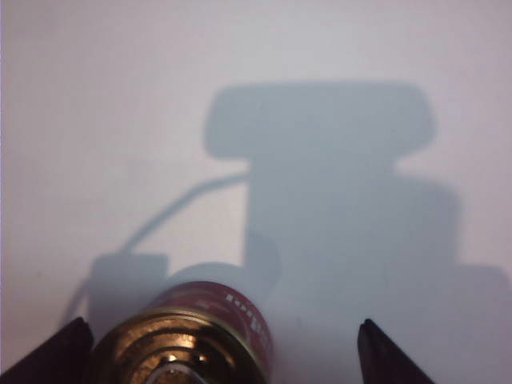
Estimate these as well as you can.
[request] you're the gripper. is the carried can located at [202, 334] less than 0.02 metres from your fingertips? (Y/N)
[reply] Y.
